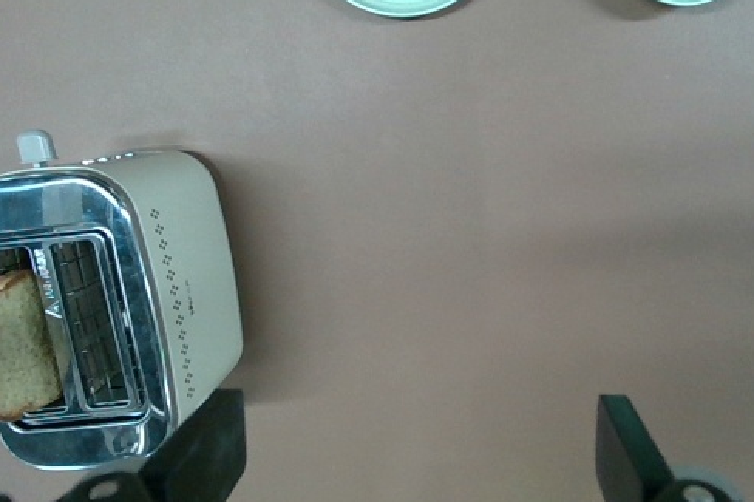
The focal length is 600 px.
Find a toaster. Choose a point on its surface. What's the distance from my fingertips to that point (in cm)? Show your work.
Where the fingertips would meet: at (421, 427), depth: about 16.4 cm
Toaster: at (119, 234), depth: about 46.1 cm
Forward = object depth - fingertip depth = 46.1 - 16.4 = 29.7 cm
Right of the fingertips: about -25.3 cm
Down from the fingertips: about -3.7 cm
Distance = sqrt(forward^2 + right^2 + down^2) = sqrt(29.7^2 + (-25.3)^2 + (-3.7)^2) = 39.2 cm
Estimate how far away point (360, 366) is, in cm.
66.7
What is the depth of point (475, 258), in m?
0.645
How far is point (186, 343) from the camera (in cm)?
51.7
